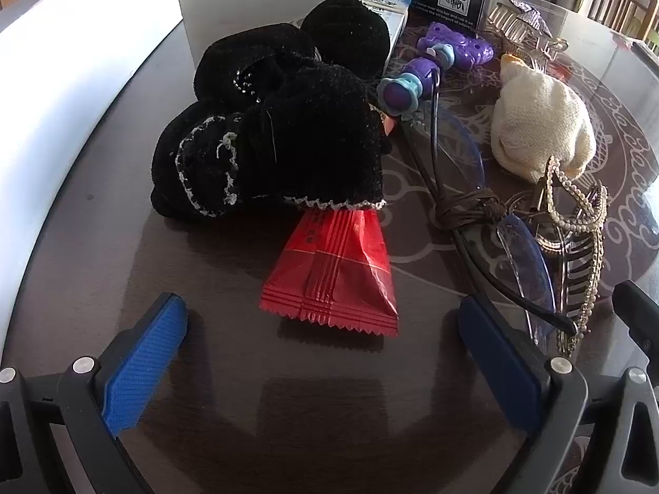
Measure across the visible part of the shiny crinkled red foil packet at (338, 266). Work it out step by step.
Actual size ≈ 3.6 cm
Endpoints: (279, 256), (392, 276)
Size in the image = sqrt((392 - 279)^2 + (276 - 256)^2) = 115 px
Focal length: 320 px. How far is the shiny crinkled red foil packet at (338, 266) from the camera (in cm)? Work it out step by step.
Distance = focal length * actual size / size in the image = 320 * 3.6 / 115 = 10.0 cm
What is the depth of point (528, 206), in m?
0.131
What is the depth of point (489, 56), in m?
0.196
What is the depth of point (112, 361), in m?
0.064
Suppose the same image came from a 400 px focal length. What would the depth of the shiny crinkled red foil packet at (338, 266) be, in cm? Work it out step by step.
Distance = focal length * actual size / size in the image = 400 * 3.6 / 115 = 12.5 cm
